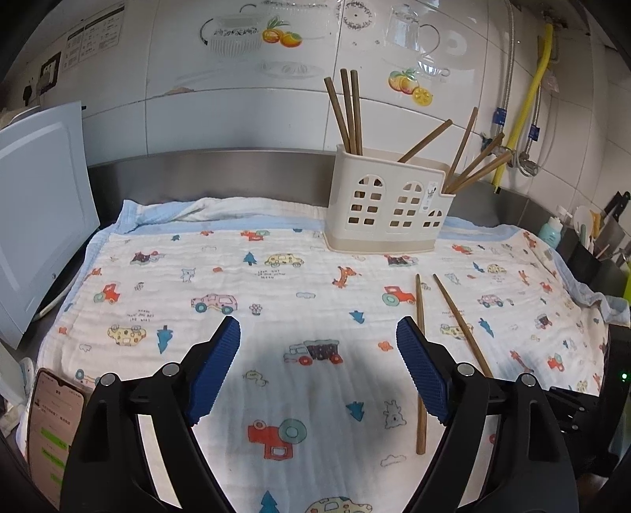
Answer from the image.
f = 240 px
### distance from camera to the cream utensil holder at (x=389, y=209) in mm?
320 mm

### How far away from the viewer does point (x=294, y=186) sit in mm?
408 mm

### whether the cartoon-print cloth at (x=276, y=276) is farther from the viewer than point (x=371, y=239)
no

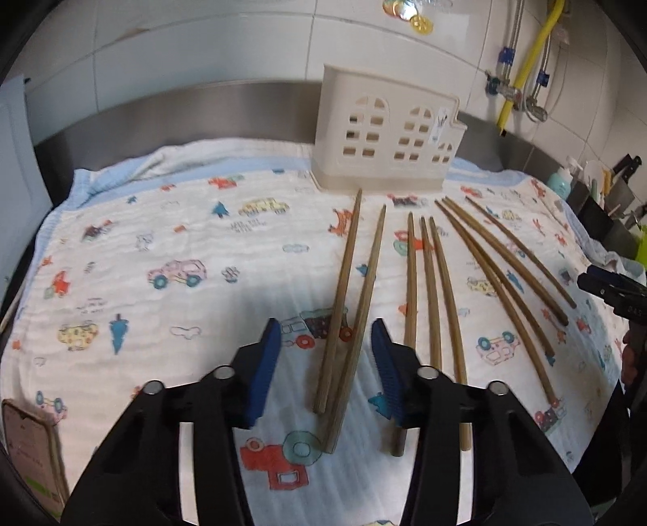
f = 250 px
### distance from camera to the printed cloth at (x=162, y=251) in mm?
187 mm

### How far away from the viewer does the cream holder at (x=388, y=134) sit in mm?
238 mm

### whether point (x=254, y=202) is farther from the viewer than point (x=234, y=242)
yes

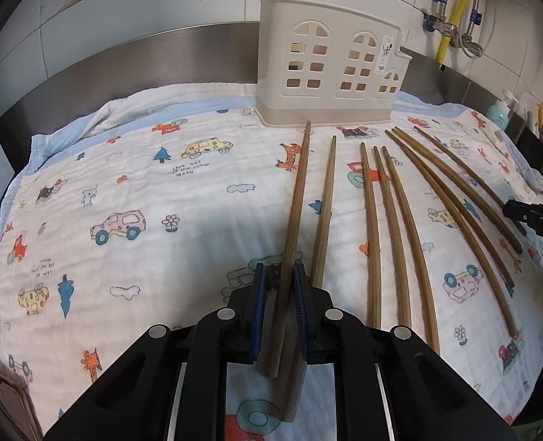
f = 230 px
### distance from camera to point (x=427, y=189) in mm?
186 mm

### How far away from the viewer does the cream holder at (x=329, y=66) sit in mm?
183 mm

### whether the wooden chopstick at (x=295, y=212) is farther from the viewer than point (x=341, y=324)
yes

